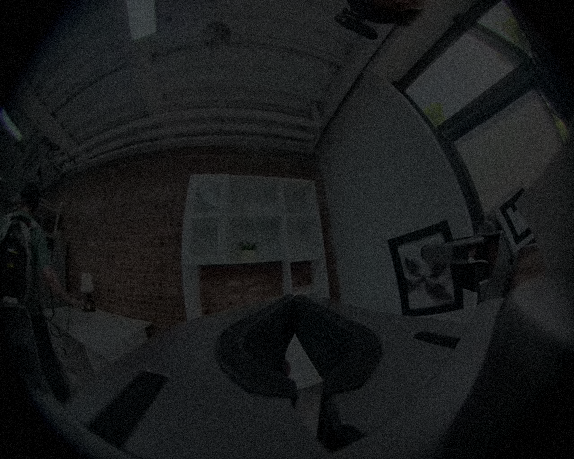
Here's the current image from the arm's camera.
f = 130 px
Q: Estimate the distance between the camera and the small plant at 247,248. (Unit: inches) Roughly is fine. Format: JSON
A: {"result_in": 40}
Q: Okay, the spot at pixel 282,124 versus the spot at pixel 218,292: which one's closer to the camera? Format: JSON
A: {"result": "spot at pixel 218,292"}
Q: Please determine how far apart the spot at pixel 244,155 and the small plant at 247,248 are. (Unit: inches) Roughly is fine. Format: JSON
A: {"result_in": 41}
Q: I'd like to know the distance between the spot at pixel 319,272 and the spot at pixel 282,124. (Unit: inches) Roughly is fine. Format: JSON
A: {"result_in": 61}
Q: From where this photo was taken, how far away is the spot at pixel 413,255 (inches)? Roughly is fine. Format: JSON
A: {"result_in": 7}
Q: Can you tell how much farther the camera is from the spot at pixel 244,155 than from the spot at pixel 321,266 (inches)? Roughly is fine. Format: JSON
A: {"result_in": 13}
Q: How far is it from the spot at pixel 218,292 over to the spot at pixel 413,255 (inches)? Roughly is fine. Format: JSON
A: {"result_in": 50}
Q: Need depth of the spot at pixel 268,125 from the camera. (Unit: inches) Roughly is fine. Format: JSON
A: {"result_in": 47}
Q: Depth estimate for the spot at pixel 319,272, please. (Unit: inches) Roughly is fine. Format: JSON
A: {"result_in": 41}
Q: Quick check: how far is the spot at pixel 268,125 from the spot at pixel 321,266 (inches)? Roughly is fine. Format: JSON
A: {"result_in": 57}
